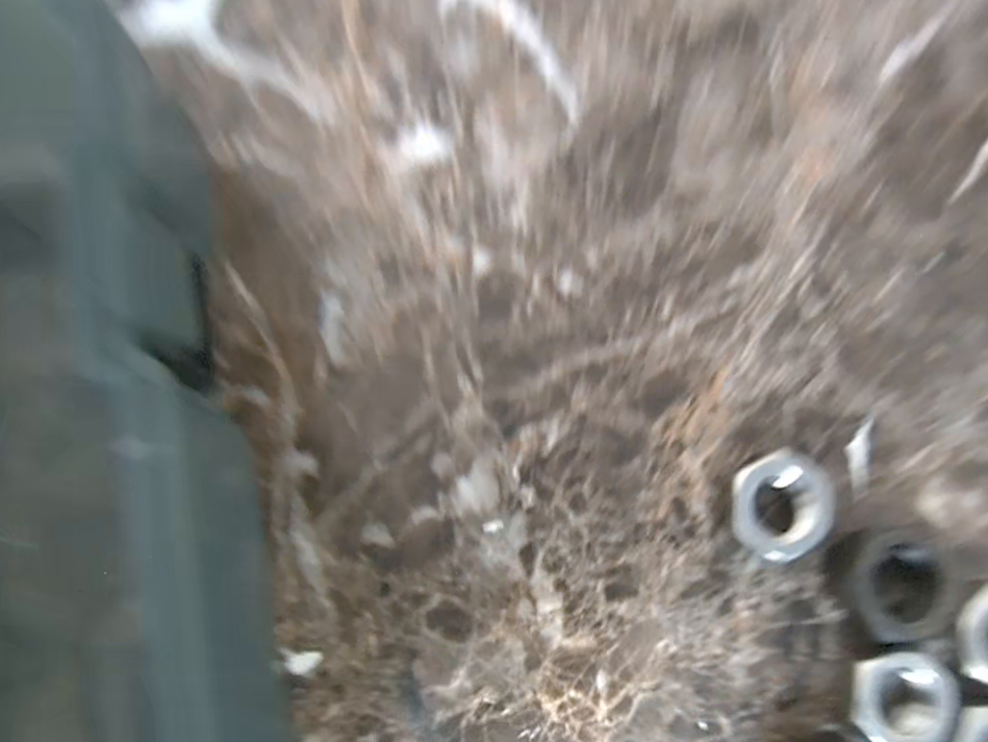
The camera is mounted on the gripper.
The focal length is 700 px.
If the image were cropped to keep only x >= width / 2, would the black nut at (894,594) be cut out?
no
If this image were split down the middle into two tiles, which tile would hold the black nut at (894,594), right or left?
right
